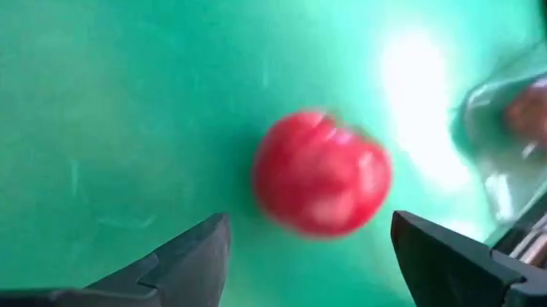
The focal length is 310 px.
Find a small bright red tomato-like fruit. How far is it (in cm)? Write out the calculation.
Pixel: (322, 170)
Endpoints: (261, 142), (376, 210)
Span in pixels = sqrt((376 - 261)**2 + (210 - 142)**2) = 134 px
Actual span ~ 6.5 cm
Depth = focal length * actual span / span in pixels = 310 * 6.5 / 134 = 15.0 cm
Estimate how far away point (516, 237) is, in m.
0.318
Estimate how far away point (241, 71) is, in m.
0.187
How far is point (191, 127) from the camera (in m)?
0.170
